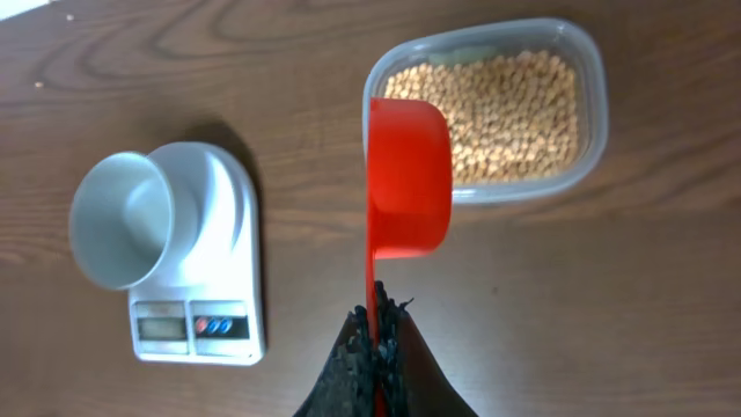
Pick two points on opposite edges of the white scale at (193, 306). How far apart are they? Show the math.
Physical span ≈ 21.7 cm
Edges: (196, 143), (196, 363)
Span in the image = 363 − 143 = 220 px
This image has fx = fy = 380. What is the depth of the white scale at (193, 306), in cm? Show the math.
Distance = focal length × physical span / span in the image = 380 × 21.7 / 220 = 37.5 cm
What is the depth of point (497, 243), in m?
0.31
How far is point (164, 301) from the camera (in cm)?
38.1
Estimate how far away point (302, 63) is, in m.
0.38
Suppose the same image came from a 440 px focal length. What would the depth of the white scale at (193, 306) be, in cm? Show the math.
Distance = focal length × physical span / span in the image = 440 × 21.7 / 220 = 43.4 cm
